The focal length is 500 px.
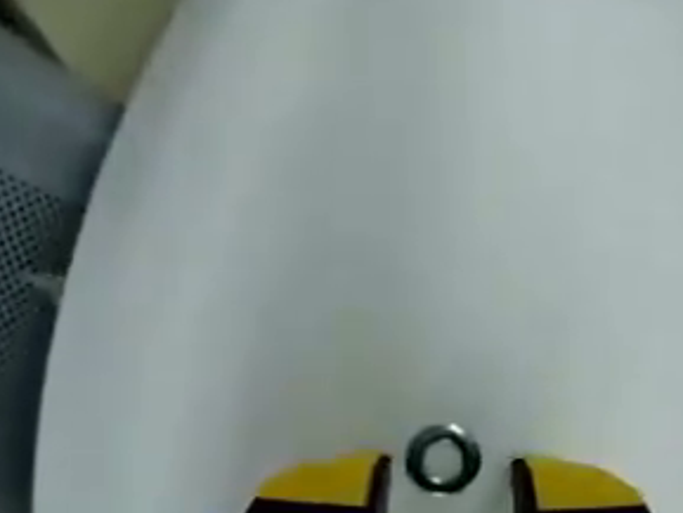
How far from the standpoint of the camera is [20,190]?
0.154 meters

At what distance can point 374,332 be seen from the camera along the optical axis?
0.433ft

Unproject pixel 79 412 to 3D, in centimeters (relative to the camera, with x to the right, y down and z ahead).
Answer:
(-8.7, 5.0, 14.2)

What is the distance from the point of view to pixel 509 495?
0.373ft

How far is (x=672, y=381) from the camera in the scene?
0.112 m

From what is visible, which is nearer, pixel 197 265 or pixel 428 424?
pixel 428 424

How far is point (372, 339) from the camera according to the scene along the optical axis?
13.2 centimetres

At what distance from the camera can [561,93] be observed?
0.141 m

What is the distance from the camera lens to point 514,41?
14.9cm

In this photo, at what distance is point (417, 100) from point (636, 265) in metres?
0.083

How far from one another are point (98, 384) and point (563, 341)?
0.139 m

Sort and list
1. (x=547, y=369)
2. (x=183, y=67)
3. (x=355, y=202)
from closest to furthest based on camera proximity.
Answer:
(x=547, y=369), (x=355, y=202), (x=183, y=67)

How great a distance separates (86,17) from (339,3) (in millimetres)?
971

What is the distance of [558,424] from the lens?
11.6cm

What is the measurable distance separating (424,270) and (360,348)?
0.089 feet

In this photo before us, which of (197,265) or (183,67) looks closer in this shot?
(197,265)

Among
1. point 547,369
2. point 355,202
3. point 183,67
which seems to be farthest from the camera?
point 183,67

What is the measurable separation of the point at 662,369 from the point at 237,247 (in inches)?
4.95

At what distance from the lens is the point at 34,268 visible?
0.163 m

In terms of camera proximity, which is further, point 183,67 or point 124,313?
point 183,67

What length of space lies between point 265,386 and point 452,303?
55mm

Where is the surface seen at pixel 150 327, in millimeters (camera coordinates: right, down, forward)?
(-59, 21, 145)

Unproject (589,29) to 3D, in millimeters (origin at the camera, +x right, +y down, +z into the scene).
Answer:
(84, -80, 146)
